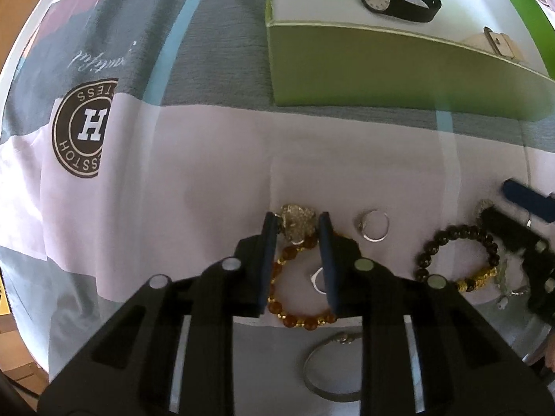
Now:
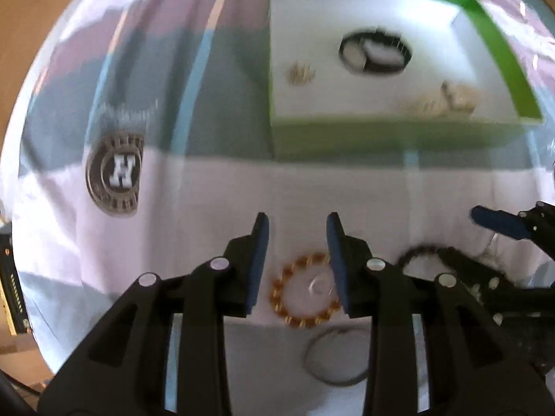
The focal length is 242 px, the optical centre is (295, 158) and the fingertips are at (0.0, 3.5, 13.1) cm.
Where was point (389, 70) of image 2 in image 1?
[415, 16]
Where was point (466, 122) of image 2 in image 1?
[513, 71]
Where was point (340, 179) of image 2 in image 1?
[356, 136]
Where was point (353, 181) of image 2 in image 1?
[373, 140]
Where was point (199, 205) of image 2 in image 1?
[175, 160]
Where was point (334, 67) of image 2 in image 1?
[352, 6]
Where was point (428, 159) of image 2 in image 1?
[462, 122]
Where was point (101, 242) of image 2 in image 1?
[63, 207]
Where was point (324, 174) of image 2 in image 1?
[337, 128]
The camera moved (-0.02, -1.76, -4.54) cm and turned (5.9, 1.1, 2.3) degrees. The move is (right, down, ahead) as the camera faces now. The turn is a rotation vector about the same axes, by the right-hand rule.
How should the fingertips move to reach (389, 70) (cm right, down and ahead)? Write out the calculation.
In image 1: (415, 16)
Lens distortion: too large to triangulate
Depth by eye ≈ 21.5 cm
Right of the camera ≈ 9.2 cm
Down from the camera ≈ -8.7 cm
Offset = (right, down, depth) − fingertips = (9.2, -8.7, 21.5) − (0.0, 3.5, 13.1) = (9.2, -12.2, 8.4) cm
Between the fingers? no
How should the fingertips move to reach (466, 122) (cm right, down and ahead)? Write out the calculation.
In image 1: (513, 71)
Lens distortion: too large to triangulate
Depth by eye ≈ 14.1 cm
Right of the camera ≈ 12.3 cm
Down from the camera ≈ -2.6 cm
Offset = (right, down, depth) − fingertips = (12.3, -2.6, 14.1) − (0.0, 3.5, 13.1) = (12.3, -6.1, 1.0) cm
Between the fingers? no
